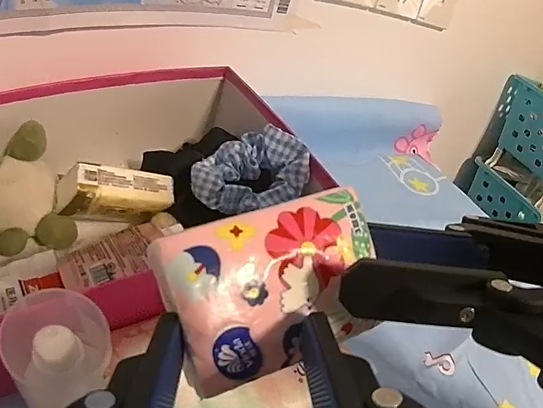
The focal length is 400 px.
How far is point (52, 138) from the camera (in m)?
0.284
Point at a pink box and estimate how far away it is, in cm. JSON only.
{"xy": [109, 119], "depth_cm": 30.6}
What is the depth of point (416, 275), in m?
0.107
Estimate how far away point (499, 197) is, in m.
0.758
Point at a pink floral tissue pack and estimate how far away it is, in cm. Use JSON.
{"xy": [242, 280], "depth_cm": 11.6}
